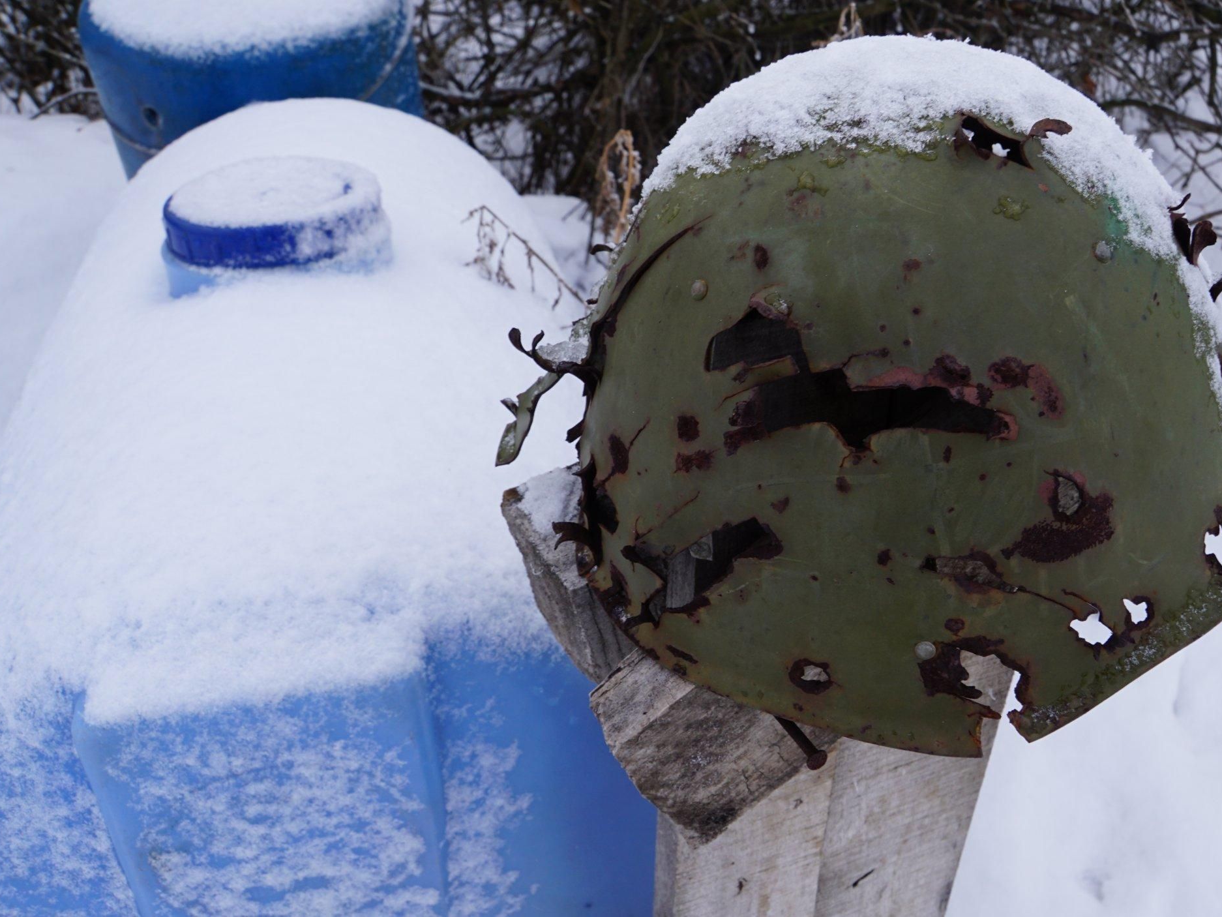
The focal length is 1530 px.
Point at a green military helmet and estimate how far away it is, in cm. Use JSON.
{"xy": [917, 404], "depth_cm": 53.8}
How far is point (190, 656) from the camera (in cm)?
66.8
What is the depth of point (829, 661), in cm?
55.0
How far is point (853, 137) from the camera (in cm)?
54.4
